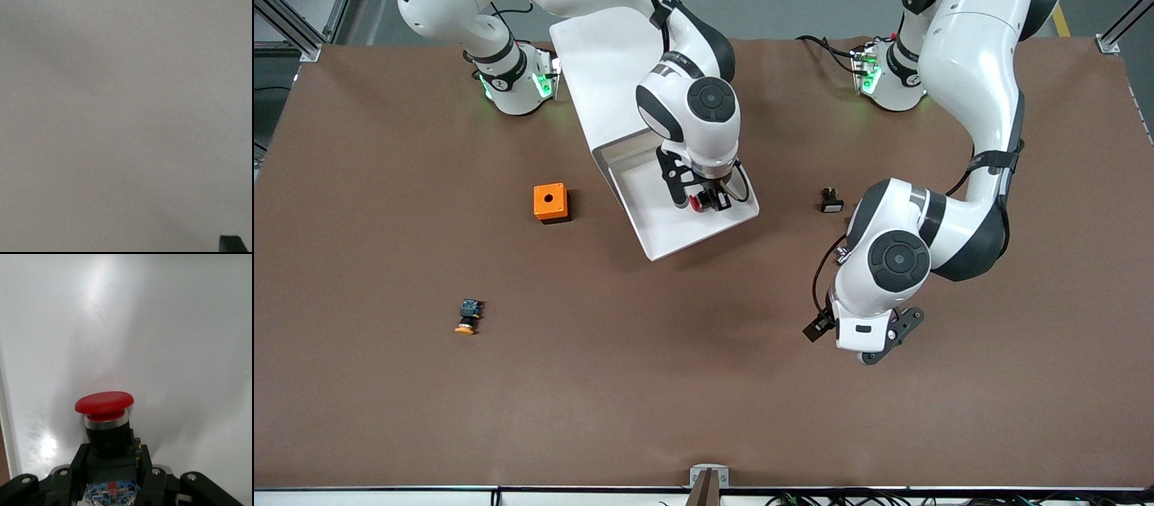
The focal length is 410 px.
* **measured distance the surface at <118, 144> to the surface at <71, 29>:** 10.4 cm
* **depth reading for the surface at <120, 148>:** 35.1 cm
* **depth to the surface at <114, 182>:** 35.7 cm
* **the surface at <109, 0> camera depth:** 32.5 cm
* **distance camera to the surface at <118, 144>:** 35.0 cm
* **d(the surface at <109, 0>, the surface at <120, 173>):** 14.4 cm
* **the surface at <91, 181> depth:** 35.8 cm
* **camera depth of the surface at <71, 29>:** 33.1 cm
